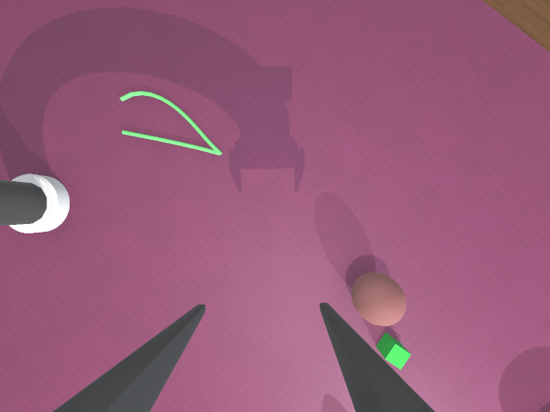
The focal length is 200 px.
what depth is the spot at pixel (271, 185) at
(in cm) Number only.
31.2
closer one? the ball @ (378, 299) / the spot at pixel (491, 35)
ball @ (378, 299)
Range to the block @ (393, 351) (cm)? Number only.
27.8
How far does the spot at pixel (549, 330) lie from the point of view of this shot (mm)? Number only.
300
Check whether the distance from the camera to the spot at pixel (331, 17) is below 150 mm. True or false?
False
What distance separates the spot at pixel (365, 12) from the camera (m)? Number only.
0.314
